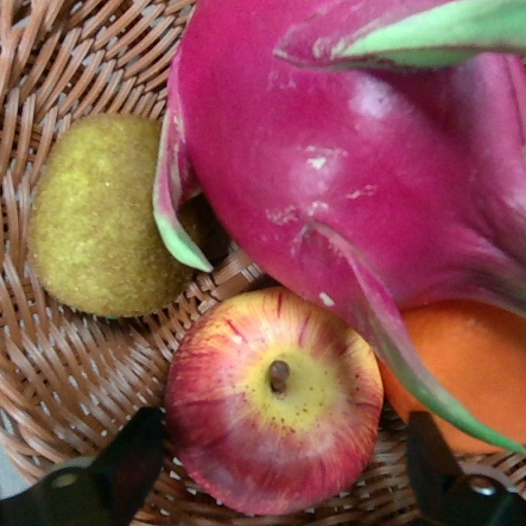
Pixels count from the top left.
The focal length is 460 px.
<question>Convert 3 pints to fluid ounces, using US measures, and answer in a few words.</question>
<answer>48 US fluid ounces</answer>
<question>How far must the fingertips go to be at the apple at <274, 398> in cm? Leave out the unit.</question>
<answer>3.9</answer>
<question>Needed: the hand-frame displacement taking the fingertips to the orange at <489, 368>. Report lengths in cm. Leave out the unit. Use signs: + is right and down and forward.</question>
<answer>(6.4, -3.4, -2.2)</answer>
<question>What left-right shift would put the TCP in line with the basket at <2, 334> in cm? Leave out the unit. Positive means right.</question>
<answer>-8.5</answer>
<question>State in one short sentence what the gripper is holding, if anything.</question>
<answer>The gripper is open and isn't holding anything.</answer>
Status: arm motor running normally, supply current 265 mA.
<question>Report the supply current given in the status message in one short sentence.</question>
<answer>The supply current is 265 mA.</answer>
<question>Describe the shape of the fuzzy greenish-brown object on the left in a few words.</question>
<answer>Rounded oval</answer>
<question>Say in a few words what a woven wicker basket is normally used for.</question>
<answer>Holding or carrying things</answer>
